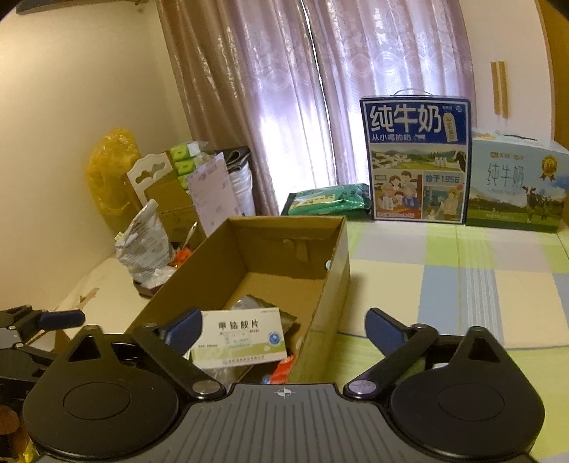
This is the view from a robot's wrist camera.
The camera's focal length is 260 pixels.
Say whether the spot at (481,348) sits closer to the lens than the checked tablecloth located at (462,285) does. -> yes
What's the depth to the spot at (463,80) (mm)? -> Maybe 922 mm.
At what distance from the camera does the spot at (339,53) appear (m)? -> Roughly 1.130 m from the viewpoint.
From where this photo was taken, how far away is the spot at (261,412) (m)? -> About 0.049 m.
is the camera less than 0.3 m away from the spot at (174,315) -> no
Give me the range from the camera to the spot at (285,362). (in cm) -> That's 29.8 cm.
